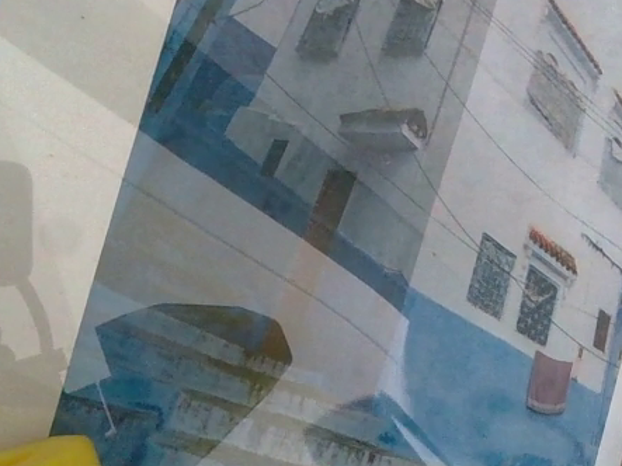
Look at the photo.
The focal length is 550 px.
Prompt: How much is the distance from pixel column 107, row 254 to pixel column 292, row 280 (millimeters)?
Response: That's roughly 38 mm.

Prompt: What depth does the camera see pixel column 538, row 61 at (millimeters)?
Response: Maybe 165 mm.

Prompt: From the camera, how far is pixel column 406, row 93 (millimeters)?
Response: Maybe 136 mm.

